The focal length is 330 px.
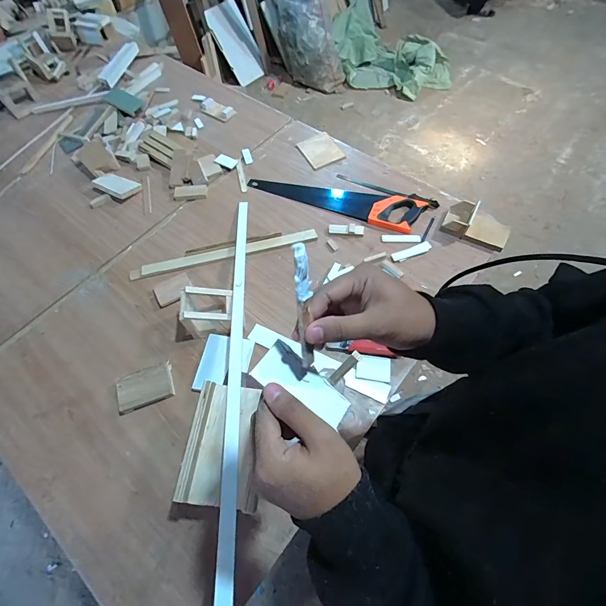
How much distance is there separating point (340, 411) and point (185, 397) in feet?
1.743

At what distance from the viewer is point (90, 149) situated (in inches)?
42.45

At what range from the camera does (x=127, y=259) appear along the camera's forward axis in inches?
35.99

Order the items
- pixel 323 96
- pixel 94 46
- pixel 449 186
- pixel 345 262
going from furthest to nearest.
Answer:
pixel 323 96
pixel 449 186
pixel 94 46
pixel 345 262

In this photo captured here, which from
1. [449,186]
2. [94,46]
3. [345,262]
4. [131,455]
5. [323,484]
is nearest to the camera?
[323,484]

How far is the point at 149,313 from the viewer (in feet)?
2.720

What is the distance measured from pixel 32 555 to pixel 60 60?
1992 millimetres

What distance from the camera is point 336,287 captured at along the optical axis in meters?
0.281

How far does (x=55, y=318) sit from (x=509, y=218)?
2.154 m

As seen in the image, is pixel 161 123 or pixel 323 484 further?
pixel 161 123

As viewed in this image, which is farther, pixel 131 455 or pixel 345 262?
pixel 345 262

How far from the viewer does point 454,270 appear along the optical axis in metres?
0.878

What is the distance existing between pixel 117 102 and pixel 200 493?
135.2 centimetres

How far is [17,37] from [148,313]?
5.098 ft

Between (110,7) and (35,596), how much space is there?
2.508 m

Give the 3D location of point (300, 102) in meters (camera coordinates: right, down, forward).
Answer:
(-0.019, -1.527, 2.522)

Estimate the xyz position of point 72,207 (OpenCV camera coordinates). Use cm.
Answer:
(-70.9, -29.3, 101.8)

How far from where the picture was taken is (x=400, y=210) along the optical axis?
37.05 inches

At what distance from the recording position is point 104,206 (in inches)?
39.91

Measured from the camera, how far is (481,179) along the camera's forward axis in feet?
6.729

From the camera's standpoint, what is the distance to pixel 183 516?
626 millimetres

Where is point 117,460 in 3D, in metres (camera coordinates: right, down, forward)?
(-0.377, 0.321, 0.674)

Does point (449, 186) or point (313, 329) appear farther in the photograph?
point (449, 186)
